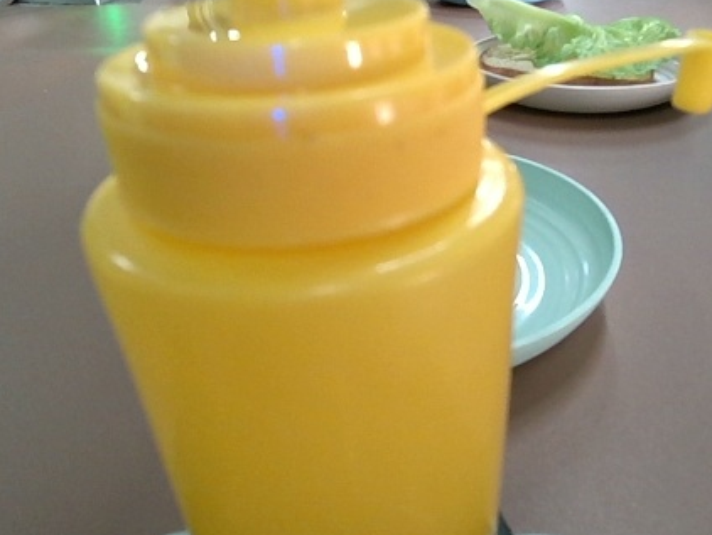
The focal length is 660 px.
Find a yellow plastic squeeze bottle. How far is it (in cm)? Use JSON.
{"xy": [302, 225], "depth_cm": 6.4}
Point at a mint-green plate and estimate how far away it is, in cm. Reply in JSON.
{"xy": [572, 242], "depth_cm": 30.0}
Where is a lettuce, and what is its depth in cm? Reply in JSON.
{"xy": [539, 34], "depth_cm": 54.0}
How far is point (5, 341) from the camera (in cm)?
27.0
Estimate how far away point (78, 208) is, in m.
0.376
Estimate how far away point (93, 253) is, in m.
0.070
